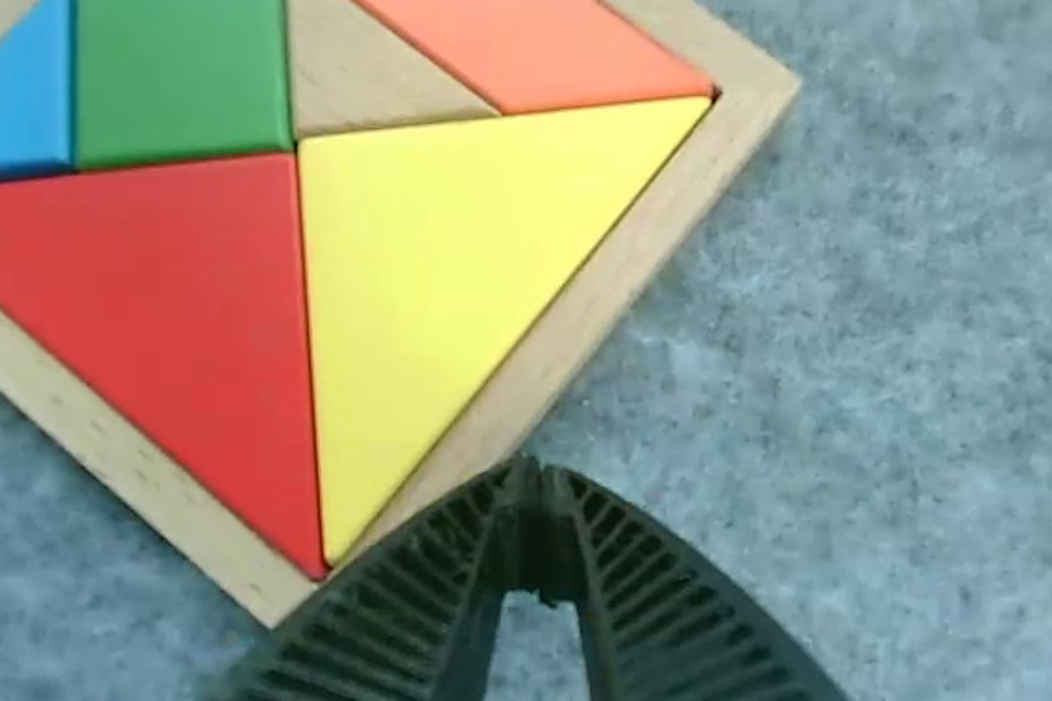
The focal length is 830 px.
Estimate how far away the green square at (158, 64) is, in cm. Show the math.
Actual span ≈ 3.4 cm
Edges: (78, 72), (284, 54)
Span in pixels = sqrt((284 - 78)^2 + (72 - 54)^2) = 207 px
Depth = focal length * actual span / span in pixels = 830 * 3.4 / 207 = 13.6 cm
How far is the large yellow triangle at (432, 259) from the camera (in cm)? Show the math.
Actual span ≈ 4.7 cm
Edges: (300, 151), (523, 334)
Span in pixels = sqrt((523 - 300)^2 + (334 - 151)^2) = 288 px
Depth = focal length * actual span / span in pixels = 830 * 4.7 / 288 = 13.5 cm
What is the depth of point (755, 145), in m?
0.137
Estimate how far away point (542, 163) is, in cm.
13.5
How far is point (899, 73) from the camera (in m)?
0.147
